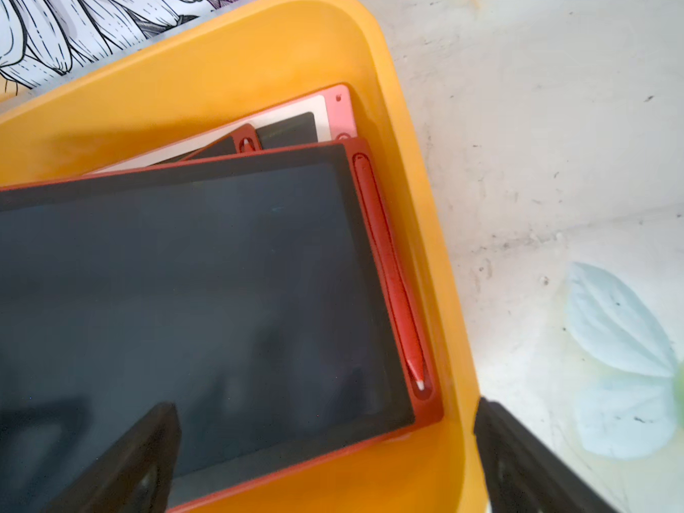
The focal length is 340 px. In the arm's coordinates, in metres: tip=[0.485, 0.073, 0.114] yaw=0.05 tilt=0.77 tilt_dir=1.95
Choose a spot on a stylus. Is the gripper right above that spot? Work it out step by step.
Stylus: pixel (402, 313)
Spot straight below the gripper: (376, 374)
Error right in the image ≈ 0.013 m
Error up in the image ≈ 0.027 m
Image right, in the arm's axes = (cos(yaw), sin(yaw)) = (cos(0.05), sin(0.05)) = (0.999, 0.050)
Image up, in the arm's axes = (-sin(yaw), cos(yaw)) = (-0.050, 0.999)
Move = error right × image right + error up × image up = 0.013 × (0.999, 0.050) + 0.027 × (-0.050, 0.999) = (0.012, 0.028) m
Target = tip + move = (0.485, 0.073) + (0.012, 0.028) = (0.497, 0.101) m
Distance to move = √(0.012² + 0.028²) = 0.030 m
Lined up (within 0.02 m)? 0.030 ≥ 0.02, so no
